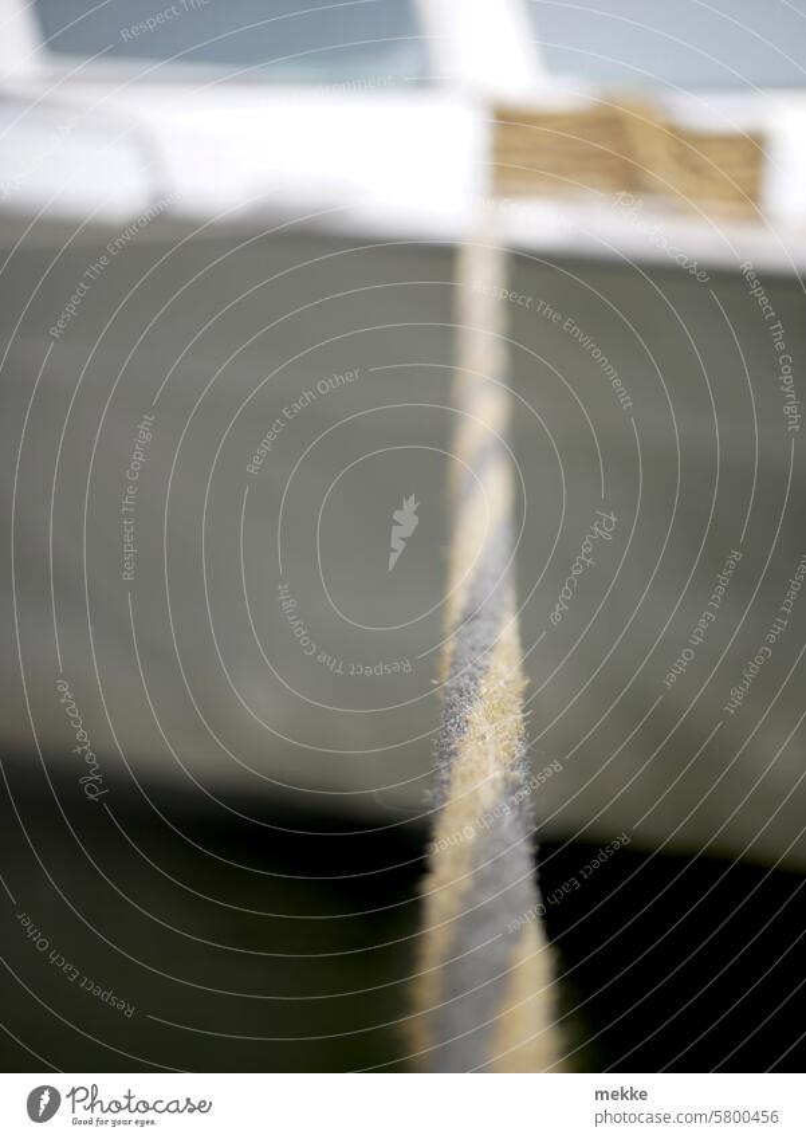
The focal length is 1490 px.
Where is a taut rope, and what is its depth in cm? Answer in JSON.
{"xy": [484, 747], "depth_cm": 91.3}
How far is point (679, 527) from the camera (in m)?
0.955
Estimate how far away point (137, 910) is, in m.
0.884
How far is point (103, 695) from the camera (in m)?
0.908
